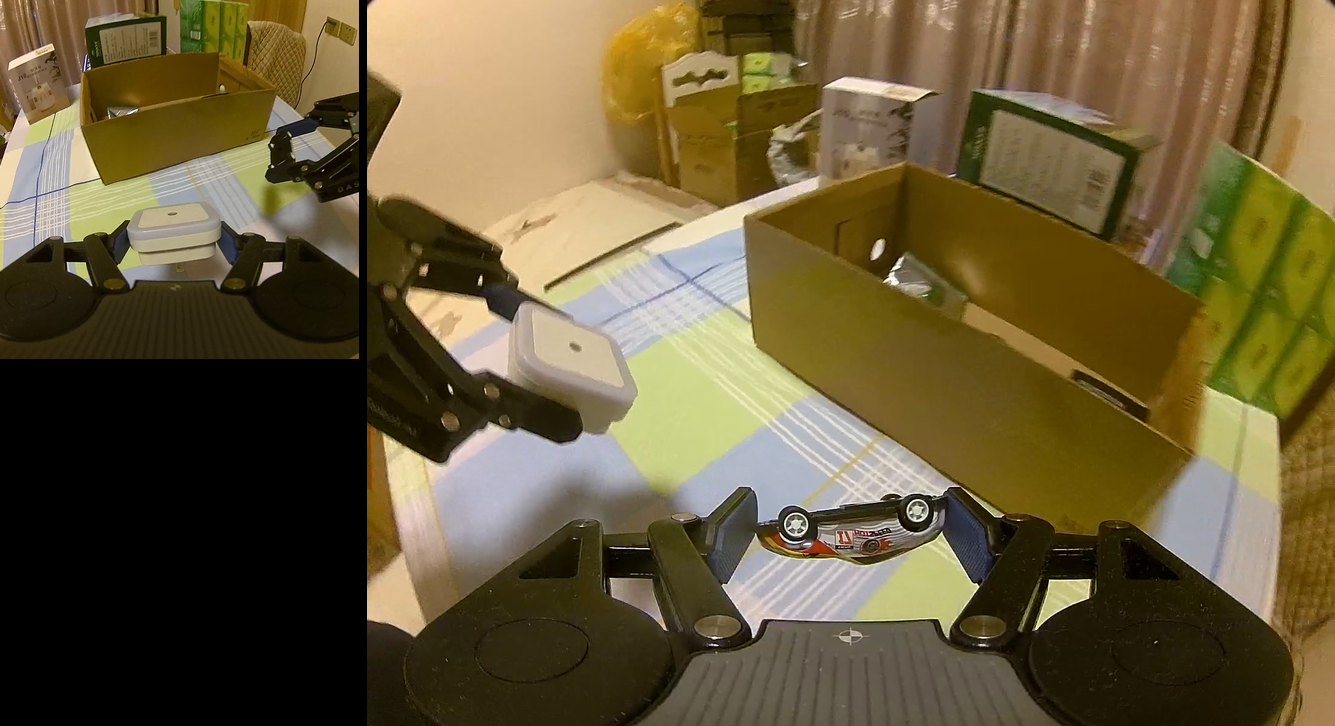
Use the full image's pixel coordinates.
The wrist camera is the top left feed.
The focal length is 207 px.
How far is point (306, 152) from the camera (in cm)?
39.4
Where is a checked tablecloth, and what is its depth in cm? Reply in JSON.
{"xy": [51, 171], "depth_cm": 35.7}
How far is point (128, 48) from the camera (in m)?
0.431
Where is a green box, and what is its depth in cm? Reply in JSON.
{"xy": [125, 41], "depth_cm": 41.5}
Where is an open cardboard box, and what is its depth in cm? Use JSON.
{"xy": [175, 132], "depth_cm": 30.7}
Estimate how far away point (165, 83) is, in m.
0.459
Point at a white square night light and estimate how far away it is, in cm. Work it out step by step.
Pixel: (175, 229)
Edge pixels: (129, 240), (221, 227)
Span in the image = √((221 - 129)² + (240 - 227)²) = 93 px
True span ≈ 5.6 cm
Distance = focal length · true span / span in the image = 207 · 5.6 / 93 = 12.5 cm
